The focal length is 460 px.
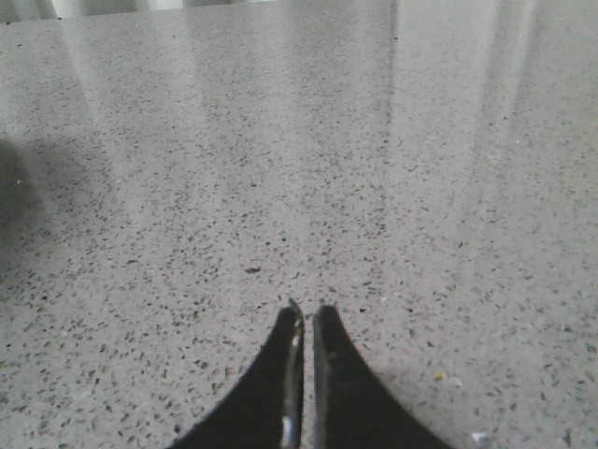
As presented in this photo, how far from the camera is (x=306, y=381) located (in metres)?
0.090

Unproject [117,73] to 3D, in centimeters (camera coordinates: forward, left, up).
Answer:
(39.9, 16.0, 12.2)

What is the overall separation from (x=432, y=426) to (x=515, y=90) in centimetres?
26.3

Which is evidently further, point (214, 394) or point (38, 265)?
point (38, 265)

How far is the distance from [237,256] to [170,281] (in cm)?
2.9

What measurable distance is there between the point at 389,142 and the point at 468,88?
99mm

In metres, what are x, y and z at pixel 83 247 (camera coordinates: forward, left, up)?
(0.210, 0.100, -0.015)

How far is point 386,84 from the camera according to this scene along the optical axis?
345mm

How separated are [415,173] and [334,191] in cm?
4.5

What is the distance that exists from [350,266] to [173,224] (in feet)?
0.293

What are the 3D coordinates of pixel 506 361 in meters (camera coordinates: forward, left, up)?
(0.149, -0.066, -0.047)

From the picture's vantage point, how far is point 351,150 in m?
0.268

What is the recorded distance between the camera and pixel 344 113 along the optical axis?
30.9 cm

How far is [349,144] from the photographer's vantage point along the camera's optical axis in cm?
27.3

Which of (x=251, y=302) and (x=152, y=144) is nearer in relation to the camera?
(x=251, y=302)

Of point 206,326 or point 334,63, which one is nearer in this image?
point 206,326

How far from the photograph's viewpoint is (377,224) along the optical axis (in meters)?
0.211

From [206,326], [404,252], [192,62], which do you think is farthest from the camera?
[192,62]

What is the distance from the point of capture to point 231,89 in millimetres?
355

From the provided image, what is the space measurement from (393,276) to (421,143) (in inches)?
4.47

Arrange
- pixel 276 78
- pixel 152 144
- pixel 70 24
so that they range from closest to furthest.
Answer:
pixel 152 144
pixel 276 78
pixel 70 24

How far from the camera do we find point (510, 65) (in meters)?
0.359

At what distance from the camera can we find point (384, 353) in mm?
154
